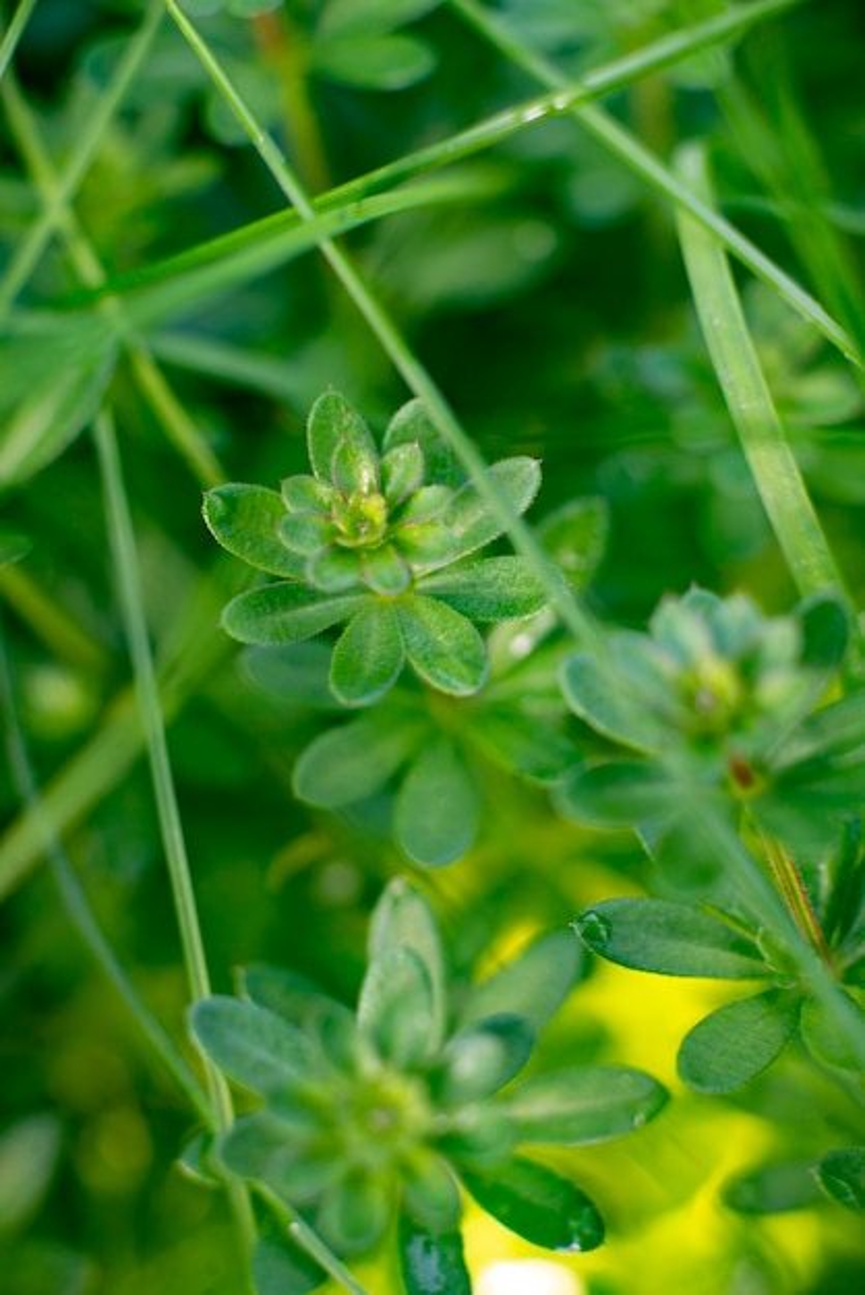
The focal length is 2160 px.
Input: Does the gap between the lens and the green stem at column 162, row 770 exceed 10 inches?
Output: No.
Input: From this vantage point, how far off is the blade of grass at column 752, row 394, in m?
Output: Roughly 0.172 metres.
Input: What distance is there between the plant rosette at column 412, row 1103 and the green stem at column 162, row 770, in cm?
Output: Roughly 3.4 centimetres.
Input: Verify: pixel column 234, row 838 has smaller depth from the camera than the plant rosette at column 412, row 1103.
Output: No.
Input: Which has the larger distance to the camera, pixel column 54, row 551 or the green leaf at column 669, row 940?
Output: Pixel column 54, row 551.
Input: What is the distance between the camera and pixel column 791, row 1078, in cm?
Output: Roughly 18.0 centimetres.
